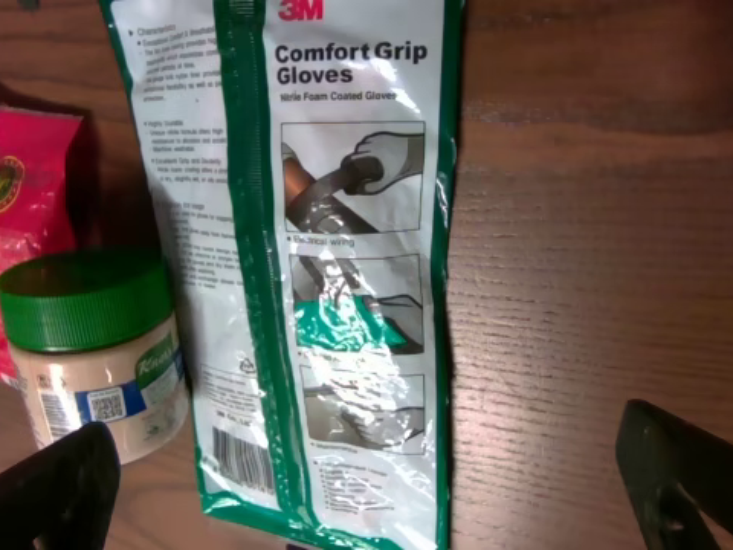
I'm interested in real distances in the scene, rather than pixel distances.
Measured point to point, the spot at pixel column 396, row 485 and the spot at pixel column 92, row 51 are 23 centimetres apart.
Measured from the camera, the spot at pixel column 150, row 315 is 20 centimetres away.
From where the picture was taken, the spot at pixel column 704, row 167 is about 15 centimetres away.
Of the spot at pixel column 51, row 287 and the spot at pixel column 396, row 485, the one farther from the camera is the spot at pixel column 396, row 485.
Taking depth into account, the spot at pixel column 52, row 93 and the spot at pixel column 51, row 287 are 10 centimetres apart.
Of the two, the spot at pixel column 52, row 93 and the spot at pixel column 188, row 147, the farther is the spot at pixel column 52, row 93.
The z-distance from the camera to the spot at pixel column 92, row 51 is 21 centimetres.
